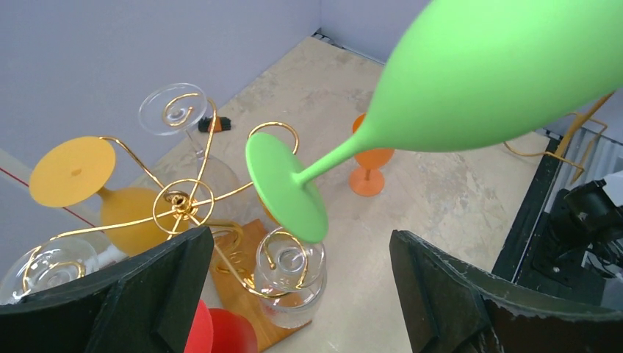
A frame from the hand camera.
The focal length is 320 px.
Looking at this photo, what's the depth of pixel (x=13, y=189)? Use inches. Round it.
20 in.
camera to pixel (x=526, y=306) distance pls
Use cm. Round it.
6 cm.
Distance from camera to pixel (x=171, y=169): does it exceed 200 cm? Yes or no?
No.
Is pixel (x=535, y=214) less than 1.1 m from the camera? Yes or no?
Yes.
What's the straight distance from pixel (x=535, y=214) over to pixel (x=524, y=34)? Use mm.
631 mm.
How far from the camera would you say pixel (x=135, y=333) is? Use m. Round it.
0.09 m.
